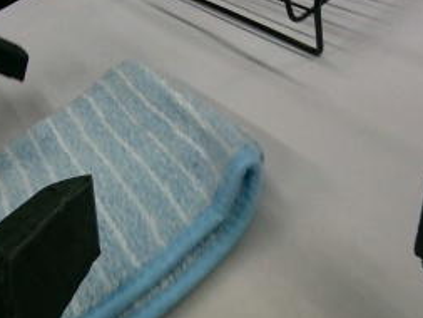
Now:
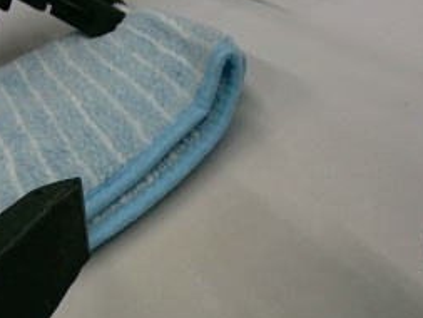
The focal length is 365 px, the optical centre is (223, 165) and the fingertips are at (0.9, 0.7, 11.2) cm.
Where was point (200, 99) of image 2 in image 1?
[218, 204]
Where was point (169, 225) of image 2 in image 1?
out of view
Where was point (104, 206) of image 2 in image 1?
[116, 313]
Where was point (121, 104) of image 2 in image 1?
[136, 195]
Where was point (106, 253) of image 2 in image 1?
out of view
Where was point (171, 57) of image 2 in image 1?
[188, 144]
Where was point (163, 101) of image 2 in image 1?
[178, 195]
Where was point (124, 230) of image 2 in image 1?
out of view
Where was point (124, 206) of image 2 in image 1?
[137, 312]
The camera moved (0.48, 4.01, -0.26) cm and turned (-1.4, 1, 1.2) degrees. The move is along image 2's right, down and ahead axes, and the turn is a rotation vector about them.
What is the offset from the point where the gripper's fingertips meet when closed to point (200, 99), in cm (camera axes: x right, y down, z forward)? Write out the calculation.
Match in image 1: (218, 204)
Lens distortion: small
With the camera's turn undone = (218, 204) rotated by (1.4, -1, -1.2) degrees = (212, 195)
Parallax in y = 195 - 99 = 96 px
Pixels from centre = 195 - 165 = 30 px
Depth = (focal length * move down - pixels from centre * move ahead) / parallax = (365 * 4.01 - 30 * (-0.26)) / 96 = (1463.65 - (-7.8)) / 96 = 1471.45 / 96 = 15.3 cm
Right of the camera = (x - centre x) * depth / focal length = (200 - 223) * 15.3 / 365 = -1.0 cm
Down from the camera = (y - centre y) * depth / focal length = (99 - 165) * 15.3 / 365 = -2.8 cm
From the fingertips = (right, down, depth) - fingertips = (-1.0, -2.8, 15.3) - (0.9, 0.7, 11.2) = (-1.9, -3.5, 4.1) cm
Between the fingers? no
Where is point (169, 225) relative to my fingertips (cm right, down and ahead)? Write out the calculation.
Match in image 1: out of view, so can't triangulate
Depth ≈ 15.6 cm
Right of the camera = (x - centre x) * depth / focal length = (169 - 223) * 15.6 / 365 = -2.3 cm
Down from the camera = (y - centre y) * depth / focal length = (225 - 165) * 15.6 / 365 = 2.6 cm
From the fingertips = (right, down, depth) - fingertips = (-2.3, 2.6, 15.6) - (0.9, 0.7, 11.2) = (-3.2, 1.9, 4.4) cm
Between the fingers? no
